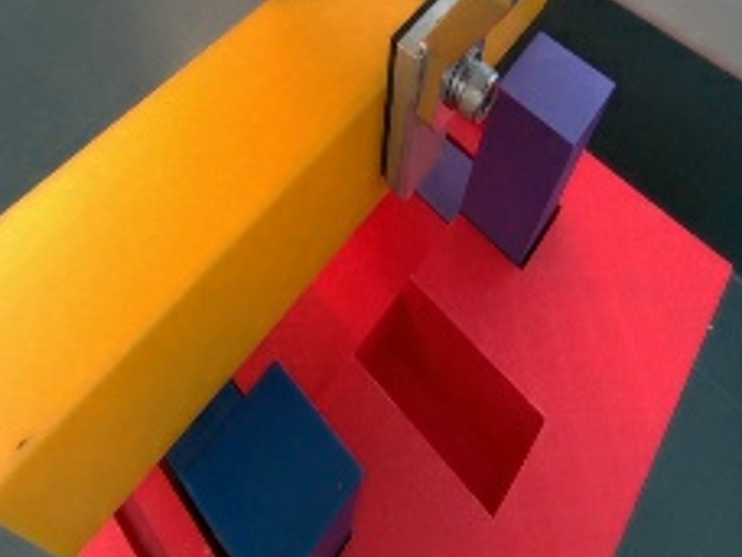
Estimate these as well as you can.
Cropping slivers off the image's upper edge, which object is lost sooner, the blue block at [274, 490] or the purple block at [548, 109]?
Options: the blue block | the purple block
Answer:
the purple block
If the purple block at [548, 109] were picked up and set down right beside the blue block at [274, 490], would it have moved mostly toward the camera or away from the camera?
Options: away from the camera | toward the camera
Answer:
toward the camera
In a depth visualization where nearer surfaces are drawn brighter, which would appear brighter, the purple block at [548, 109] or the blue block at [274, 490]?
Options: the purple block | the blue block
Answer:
the blue block
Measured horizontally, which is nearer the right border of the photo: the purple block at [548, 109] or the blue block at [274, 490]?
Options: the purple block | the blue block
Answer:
the purple block
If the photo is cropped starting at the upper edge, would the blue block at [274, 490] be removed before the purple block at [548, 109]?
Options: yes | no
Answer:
no
